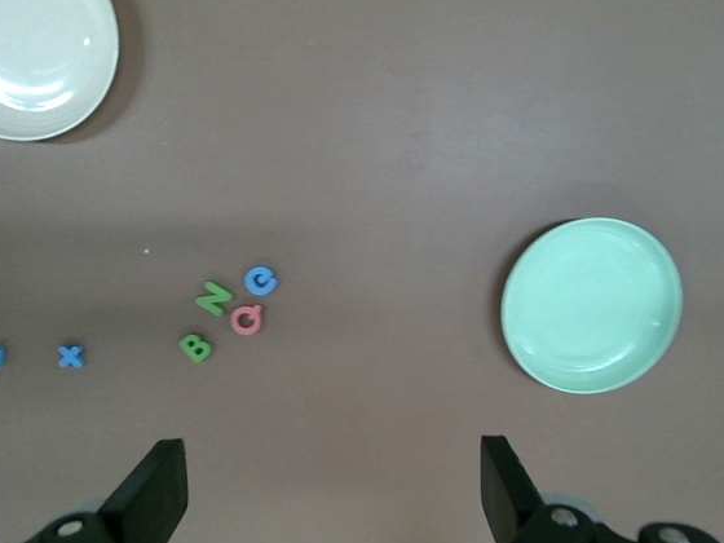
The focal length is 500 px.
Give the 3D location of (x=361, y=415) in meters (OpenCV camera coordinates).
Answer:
(-0.001, 0.168, 0.585)

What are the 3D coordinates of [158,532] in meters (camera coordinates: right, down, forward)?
(-0.053, 0.068, 0.130)

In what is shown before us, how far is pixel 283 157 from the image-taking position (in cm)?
53.2

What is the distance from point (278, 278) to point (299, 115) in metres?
0.18

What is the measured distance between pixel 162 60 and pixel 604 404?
62.5 centimetres

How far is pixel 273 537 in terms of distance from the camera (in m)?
0.61

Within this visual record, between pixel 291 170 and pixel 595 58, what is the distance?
34.3 cm

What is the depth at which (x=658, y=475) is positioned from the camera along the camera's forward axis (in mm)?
608

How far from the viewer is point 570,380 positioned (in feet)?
1.86

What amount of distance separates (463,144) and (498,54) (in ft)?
0.32

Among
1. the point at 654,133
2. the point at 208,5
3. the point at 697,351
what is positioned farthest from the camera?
the point at 697,351

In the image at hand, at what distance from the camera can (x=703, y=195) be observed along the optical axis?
0.55 metres

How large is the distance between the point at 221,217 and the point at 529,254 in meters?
0.33

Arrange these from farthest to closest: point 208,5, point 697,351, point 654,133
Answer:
point 697,351, point 654,133, point 208,5

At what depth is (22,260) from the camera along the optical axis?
0.54 m

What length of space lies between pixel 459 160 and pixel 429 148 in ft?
0.12

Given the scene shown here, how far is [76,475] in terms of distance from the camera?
1.933 ft

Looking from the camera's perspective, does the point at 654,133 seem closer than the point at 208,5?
No

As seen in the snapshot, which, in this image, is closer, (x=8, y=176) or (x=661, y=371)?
(x=8, y=176)

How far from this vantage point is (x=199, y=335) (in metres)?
0.56

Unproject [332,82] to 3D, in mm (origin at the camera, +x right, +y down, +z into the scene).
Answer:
(-30, -198, 519)

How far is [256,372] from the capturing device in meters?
0.57
